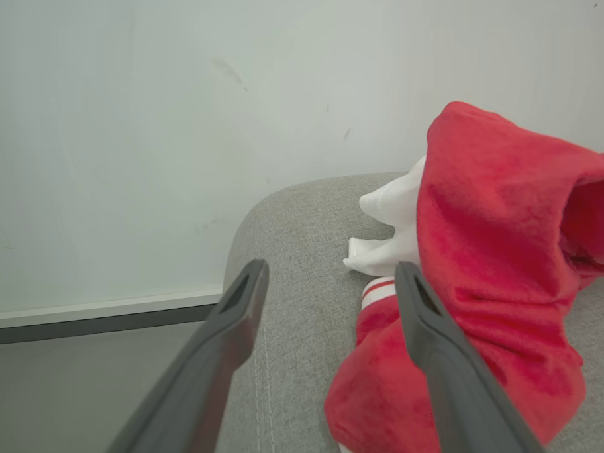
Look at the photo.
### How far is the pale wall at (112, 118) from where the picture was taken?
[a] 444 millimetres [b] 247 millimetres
[a]

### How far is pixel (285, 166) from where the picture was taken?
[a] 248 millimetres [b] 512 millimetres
[b]

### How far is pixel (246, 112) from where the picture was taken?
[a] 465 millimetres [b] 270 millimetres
[a]

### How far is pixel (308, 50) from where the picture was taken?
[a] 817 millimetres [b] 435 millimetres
[b]

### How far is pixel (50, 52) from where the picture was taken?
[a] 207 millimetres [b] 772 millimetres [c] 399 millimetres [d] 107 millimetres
[c]

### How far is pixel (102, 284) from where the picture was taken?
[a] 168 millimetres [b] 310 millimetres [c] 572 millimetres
[c]

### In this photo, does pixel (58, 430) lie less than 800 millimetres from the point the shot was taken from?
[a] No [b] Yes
[b]

